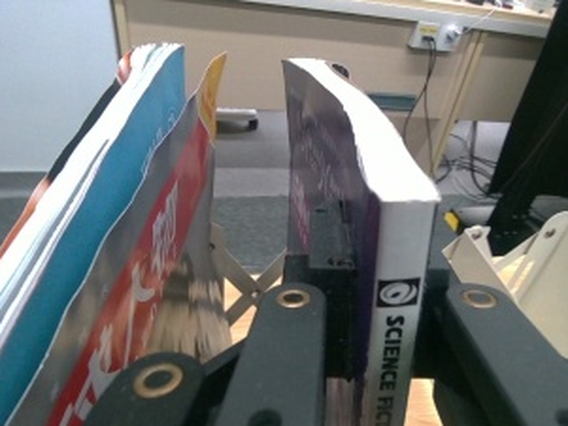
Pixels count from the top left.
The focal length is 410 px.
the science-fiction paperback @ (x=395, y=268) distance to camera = 0.06 metres
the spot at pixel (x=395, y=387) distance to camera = 0.07 metres
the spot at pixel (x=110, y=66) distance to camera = 1.29 metres
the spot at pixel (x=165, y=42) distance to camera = 1.28 metres
